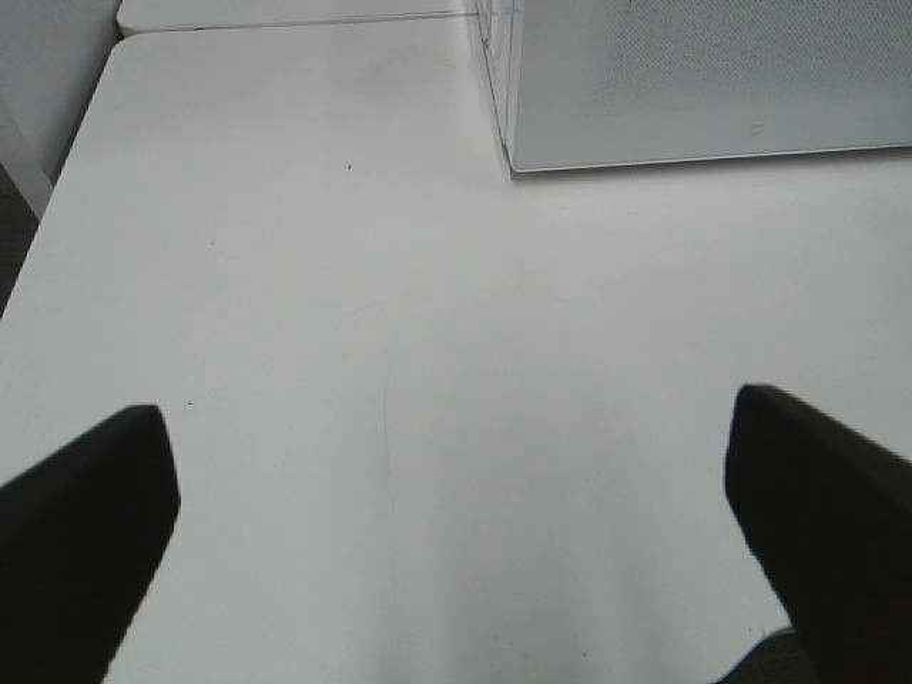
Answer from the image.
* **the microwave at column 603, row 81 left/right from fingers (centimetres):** right 10.6
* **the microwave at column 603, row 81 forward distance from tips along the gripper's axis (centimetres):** 39.5
